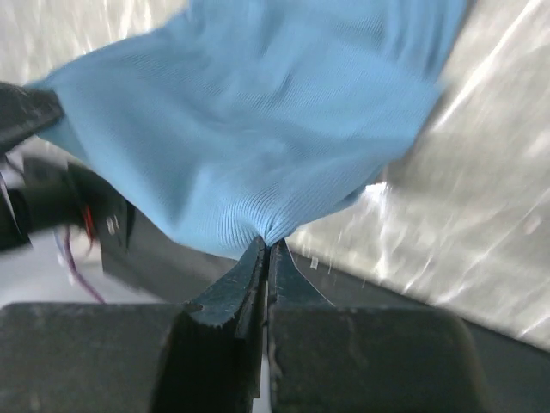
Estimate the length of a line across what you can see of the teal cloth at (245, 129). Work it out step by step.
Actual span ~ 21.7 cm
Endpoints: (48, 129), (419, 129)
Span in the image = 419 - 48 = 371 px
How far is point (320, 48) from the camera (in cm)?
22.8
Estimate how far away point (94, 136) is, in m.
0.183
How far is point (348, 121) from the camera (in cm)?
22.2
